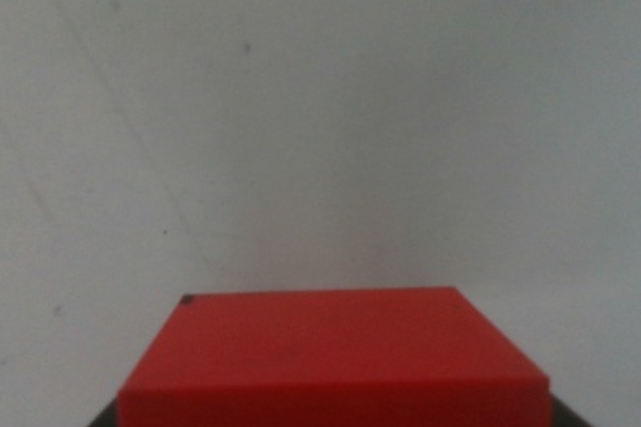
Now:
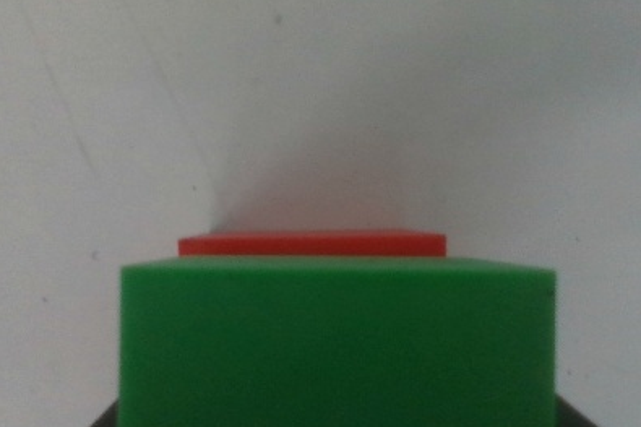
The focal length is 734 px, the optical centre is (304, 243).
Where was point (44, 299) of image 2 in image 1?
[6, 362]
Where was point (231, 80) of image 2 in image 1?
[199, 113]
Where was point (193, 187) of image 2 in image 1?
[164, 232]
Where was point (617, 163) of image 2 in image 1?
[605, 183]
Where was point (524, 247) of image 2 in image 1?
[514, 274]
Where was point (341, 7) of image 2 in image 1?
[316, 27]
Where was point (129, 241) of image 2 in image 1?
[96, 293]
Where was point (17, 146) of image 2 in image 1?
out of view
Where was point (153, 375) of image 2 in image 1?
moved
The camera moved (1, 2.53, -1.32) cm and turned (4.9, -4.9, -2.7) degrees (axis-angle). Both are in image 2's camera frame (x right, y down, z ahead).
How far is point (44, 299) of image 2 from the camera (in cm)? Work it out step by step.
Match in image 1: (6, 362)
Lens distortion: small
With the camera's turn undone = (6, 362) rotated by (-4.9, 4.9, 2.7) degrees = (66, 410)
Disparity in y = 410 - 299 = 111 px
Pixels from centre = 410 - 243 = 167 px
Depth = (focal length × move down - pixels from centre × move ahead) / disparity = (734 × 2.53 - 167 × (-1.32)) / 111 = (1857.02 - (-220.44)) / 111 = 2077.46 / 111 = 18.7 cm
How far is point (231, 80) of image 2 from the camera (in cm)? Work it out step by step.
Match in image 1: (199, 113)
Lens distortion: small
With the camera's turn undone = (199, 113) rotated by (-4.9, 4.9, 2.7) degrees = (268, 175)
Disparity in y = 175 - 80 = 95 px
Pixels from centre = 175 - 243 = -68 px
Depth = (focal length × move down - pixels from centre × move ahead) / disparity = (734 × 2.53 - (-68) × (-1.32)) / 95 = (1857.02 - 89.76) / 95 = 1767.26 / 95 = 18.6 cm
